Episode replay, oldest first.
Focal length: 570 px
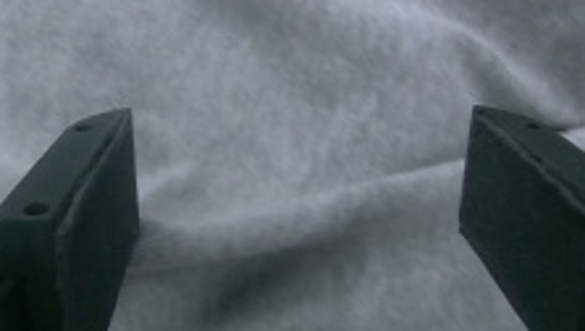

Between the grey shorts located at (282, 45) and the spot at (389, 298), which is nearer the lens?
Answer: spot at (389, 298)
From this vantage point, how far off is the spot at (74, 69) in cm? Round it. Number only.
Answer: 14
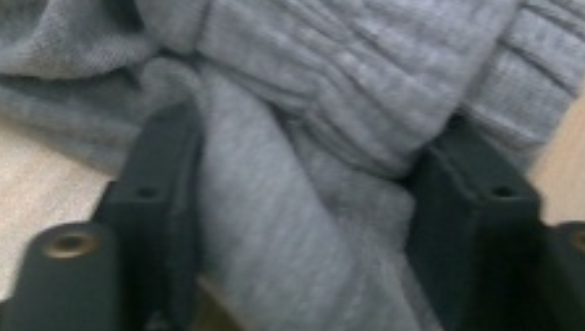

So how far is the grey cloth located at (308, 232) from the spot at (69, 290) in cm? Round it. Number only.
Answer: 4
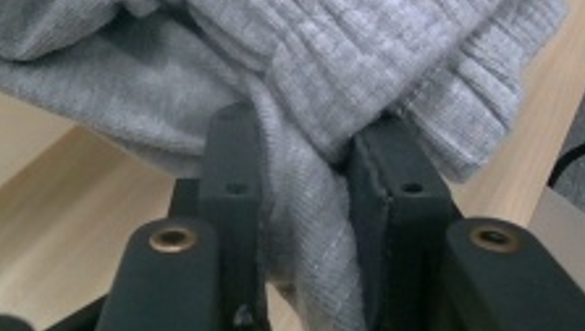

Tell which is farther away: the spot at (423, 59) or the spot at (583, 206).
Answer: spot at (583, 206)
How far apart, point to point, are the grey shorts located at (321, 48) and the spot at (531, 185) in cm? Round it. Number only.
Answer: 31
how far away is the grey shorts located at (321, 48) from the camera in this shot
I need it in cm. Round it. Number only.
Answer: 9
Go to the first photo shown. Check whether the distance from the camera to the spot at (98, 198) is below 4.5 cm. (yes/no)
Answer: no
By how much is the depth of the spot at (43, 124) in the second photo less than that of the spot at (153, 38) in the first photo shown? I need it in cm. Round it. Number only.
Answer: 6
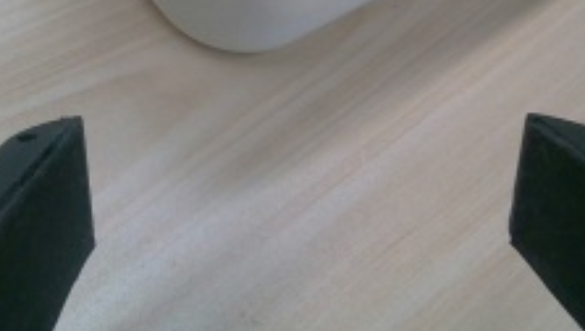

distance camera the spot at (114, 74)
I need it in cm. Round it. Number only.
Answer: 18
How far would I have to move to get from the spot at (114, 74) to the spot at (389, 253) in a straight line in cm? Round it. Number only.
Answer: 10
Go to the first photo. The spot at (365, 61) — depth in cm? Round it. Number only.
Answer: 15
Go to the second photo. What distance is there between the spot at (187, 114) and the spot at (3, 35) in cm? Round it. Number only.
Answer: 4
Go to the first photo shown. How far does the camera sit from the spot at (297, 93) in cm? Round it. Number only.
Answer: 15
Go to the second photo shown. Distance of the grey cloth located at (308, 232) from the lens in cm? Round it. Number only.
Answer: 8
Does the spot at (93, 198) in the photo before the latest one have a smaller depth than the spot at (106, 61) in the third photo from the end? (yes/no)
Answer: no
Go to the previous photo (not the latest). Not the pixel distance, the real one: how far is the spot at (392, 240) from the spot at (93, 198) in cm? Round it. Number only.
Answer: 24
